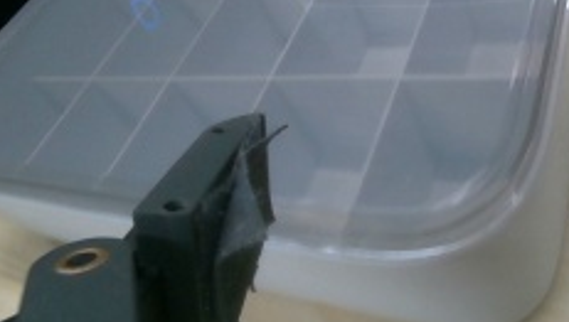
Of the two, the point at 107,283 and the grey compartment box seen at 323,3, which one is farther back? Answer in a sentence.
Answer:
The farther one is the grey compartment box seen at 323,3.
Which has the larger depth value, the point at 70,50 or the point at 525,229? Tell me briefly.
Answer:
Probably the point at 70,50.
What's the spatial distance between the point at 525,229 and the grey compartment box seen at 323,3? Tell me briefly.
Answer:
Roughly 146 mm in a straight line.
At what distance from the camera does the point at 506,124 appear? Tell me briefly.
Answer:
Looks like 134 mm.
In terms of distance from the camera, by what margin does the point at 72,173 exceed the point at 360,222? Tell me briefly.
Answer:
84 mm, approximately.
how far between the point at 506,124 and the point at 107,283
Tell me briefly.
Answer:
Around 106 mm, point to point.
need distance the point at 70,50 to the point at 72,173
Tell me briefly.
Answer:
About 120 mm apart.
